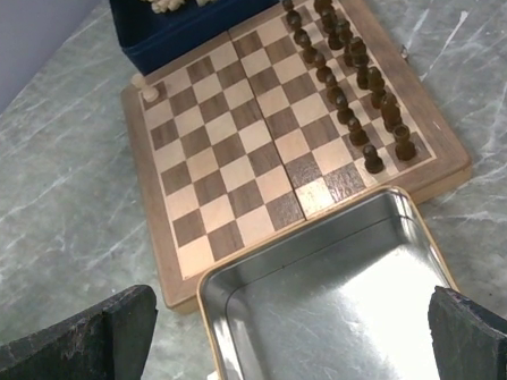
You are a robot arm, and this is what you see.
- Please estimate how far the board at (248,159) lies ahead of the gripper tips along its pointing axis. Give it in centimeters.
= 27.4
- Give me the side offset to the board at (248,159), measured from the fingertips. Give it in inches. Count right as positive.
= -2.1
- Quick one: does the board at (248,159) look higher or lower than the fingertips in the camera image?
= higher
